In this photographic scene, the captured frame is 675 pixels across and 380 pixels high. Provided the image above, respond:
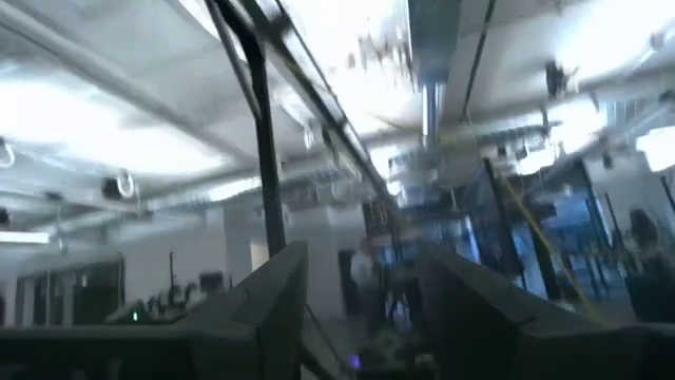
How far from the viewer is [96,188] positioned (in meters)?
3.40

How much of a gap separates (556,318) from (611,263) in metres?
4.21

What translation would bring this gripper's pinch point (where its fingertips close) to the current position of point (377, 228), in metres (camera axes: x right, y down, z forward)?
(0.436, 0.367, 3.506)

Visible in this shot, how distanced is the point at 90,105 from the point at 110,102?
5.42 inches

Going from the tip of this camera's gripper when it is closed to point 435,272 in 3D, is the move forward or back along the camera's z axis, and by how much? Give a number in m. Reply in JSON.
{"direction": "back", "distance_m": 0.018}

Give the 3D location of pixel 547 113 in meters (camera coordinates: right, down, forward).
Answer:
(2.045, -0.751, 3.255)

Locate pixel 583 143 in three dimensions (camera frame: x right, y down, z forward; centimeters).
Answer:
(264.2, -51.7, 359.4)

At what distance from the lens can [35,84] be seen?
86.52 inches

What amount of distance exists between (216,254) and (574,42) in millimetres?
3641

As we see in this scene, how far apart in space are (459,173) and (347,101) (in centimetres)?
165.2

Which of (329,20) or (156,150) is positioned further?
(156,150)

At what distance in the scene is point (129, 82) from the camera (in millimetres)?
2350

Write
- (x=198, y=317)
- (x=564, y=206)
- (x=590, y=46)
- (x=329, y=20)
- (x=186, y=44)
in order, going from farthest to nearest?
(x=564, y=206) > (x=590, y=46) > (x=186, y=44) > (x=329, y=20) > (x=198, y=317)

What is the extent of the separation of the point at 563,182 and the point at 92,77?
438.8 centimetres

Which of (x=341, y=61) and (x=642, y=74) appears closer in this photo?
(x=341, y=61)

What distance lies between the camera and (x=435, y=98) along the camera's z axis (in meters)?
2.66

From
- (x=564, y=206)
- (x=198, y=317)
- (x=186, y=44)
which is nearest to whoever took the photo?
(x=198, y=317)

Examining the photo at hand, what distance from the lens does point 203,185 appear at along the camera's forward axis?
3.66m

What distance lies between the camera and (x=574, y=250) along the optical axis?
11.331ft

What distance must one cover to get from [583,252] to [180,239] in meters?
4.13

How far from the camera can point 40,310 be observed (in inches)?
131.50

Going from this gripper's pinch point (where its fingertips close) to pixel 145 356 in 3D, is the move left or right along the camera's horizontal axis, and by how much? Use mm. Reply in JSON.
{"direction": "left", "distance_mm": 30}

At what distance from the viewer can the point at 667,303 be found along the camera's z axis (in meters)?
2.98

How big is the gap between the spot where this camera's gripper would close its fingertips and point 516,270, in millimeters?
1012

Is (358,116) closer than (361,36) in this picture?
No

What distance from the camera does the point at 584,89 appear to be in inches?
121.68

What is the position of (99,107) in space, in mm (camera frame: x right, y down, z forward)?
(-1711, -617, 2472)
